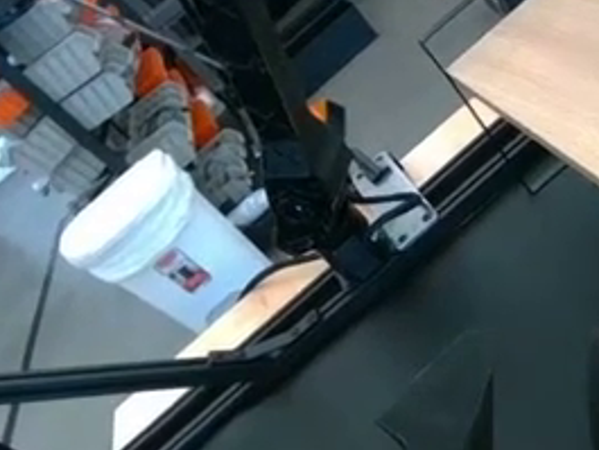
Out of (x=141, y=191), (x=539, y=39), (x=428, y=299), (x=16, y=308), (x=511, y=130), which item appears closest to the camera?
(x=539, y=39)

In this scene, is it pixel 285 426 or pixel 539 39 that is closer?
pixel 539 39

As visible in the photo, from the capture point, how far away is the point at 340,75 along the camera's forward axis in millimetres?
3781

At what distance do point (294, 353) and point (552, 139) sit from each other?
36.8cm

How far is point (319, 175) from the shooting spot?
2.066 feet

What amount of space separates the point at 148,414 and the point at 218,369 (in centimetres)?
17.3

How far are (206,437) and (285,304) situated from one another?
0.486ft

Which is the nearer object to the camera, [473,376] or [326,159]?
[473,376]

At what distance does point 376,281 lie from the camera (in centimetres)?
68.5

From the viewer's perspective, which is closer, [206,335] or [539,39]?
[539,39]

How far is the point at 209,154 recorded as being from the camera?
10.240 feet

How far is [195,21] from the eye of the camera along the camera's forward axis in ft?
1.828

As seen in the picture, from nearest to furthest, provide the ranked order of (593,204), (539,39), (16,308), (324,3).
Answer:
1. (539,39)
2. (593,204)
3. (324,3)
4. (16,308)

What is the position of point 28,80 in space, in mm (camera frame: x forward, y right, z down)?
(2598, -845, -466)

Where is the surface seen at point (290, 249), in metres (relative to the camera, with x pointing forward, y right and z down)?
(0.690, -0.005, 0.023)

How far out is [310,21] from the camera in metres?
3.906

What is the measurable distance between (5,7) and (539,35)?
2403mm

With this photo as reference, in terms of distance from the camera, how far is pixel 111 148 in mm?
2761

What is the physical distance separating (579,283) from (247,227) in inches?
93.43

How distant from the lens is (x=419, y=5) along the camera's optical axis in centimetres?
371.2

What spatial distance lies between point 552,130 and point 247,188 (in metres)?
2.597

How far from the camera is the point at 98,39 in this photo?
2.717 m

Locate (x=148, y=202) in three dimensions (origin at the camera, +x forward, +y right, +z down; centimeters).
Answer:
(243.4, -45.1, -6.9)
